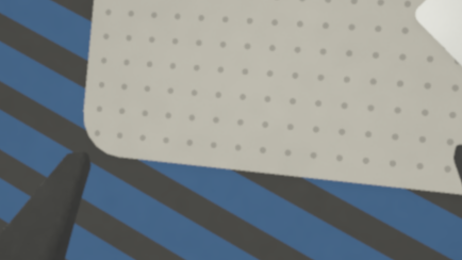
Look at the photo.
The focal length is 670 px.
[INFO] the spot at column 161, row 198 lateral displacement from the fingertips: 0.04m to the left.
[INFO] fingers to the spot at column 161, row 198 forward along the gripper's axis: 0.05m.
